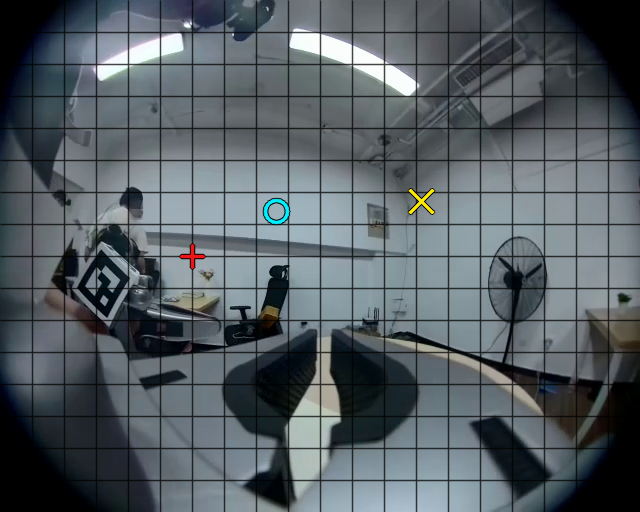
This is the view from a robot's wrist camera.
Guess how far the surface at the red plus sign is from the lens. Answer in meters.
Around 1.51 metres.
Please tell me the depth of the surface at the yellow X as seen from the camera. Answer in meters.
Around 2.22 metres.
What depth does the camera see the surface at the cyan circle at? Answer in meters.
Around 1.82 metres.
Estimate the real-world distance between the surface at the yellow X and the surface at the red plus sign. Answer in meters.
Around 3.47 metres.
